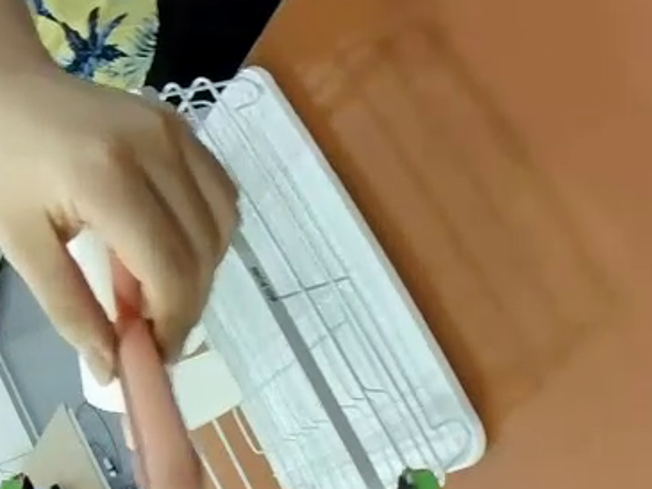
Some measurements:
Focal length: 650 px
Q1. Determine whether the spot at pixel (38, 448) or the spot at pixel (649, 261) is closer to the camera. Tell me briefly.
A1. The spot at pixel (649, 261), it seems.

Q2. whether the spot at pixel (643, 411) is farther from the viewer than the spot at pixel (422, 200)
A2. No

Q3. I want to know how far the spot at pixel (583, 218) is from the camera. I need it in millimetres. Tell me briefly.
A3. 424 millimeters, roughly.

